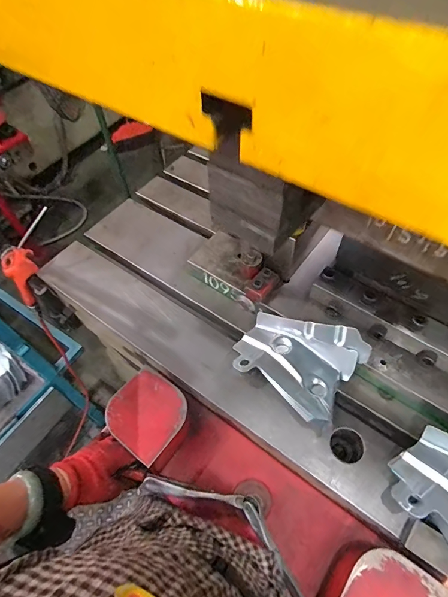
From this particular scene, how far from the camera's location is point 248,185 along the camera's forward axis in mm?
304

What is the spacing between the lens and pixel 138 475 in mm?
499

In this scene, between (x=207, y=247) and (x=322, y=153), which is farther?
(x=207, y=247)

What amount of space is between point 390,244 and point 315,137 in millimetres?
274

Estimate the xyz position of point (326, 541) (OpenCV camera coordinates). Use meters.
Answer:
(0.153, 0.365, 0.504)

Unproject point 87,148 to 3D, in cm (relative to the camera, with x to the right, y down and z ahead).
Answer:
(-82.9, -90.7, 210.8)

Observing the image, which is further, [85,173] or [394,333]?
[85,173]

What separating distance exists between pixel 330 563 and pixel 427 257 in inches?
17.57

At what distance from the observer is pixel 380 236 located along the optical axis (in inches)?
17.27

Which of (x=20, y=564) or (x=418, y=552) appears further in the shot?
(x=418, y=552)

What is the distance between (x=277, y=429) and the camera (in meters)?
0.544

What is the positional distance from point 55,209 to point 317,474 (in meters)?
1.840

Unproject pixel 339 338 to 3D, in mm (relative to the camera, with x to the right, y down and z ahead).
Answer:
(182, 64, 543)

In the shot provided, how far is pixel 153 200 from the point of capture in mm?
822

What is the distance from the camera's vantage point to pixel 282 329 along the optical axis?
1.967 ft

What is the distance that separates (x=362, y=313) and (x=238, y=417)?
0.267 meters

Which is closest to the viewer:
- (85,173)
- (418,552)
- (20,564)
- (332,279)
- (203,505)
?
(20,564)

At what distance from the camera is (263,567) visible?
397 millimetres

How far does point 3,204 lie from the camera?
1619 mm

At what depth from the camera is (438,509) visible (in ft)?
1.384

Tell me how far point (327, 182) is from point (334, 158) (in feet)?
0.047

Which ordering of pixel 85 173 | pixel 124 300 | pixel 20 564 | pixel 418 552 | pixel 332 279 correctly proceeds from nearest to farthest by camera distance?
pixel 20 564
pixel 418 552
pixel 332 279
pixel 124 300
pixel 85 173

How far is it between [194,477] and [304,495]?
0.181 m
